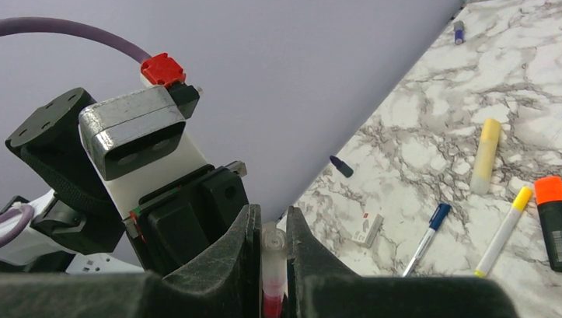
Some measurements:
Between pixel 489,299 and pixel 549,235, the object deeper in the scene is pixel 549,235.
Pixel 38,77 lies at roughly 59.6cm from the camera.
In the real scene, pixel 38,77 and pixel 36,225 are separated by 41.3cm, point to point.
